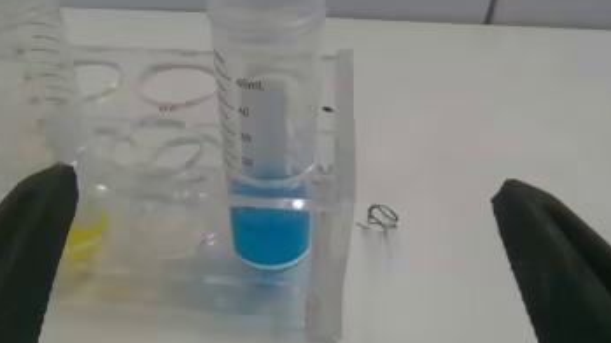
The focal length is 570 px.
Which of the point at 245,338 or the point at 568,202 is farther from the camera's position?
the point at 568,202

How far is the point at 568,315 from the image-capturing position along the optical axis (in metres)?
0.096

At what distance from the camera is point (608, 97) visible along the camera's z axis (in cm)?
34.7

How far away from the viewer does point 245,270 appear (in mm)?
223

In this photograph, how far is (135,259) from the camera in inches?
8.42

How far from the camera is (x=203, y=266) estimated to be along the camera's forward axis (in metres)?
0.218

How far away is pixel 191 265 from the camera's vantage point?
217mm

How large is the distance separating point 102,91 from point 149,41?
61 millimetres

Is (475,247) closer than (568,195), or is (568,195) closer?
(475,247)

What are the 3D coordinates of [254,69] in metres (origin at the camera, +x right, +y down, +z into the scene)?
(-0.013, -0.026, 0.145)

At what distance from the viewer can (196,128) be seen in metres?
0.298

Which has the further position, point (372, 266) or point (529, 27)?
point (529, 27)

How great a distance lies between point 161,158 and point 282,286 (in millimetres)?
99

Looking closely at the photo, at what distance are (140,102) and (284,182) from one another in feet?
0.564

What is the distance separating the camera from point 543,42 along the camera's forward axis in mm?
388

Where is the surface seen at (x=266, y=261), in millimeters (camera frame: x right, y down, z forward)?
(-13, 30, 190)

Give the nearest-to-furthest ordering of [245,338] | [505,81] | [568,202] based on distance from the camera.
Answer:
[245,338], [568,202], [505,81]

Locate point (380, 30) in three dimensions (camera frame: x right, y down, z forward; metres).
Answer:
(0.048, -0.091, 0.389)

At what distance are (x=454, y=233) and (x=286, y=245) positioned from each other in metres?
0.098

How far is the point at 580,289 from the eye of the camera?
9.4cm

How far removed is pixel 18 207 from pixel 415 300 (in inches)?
6.53

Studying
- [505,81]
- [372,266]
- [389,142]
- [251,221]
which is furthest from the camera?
[505,81]

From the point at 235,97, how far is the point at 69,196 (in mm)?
56
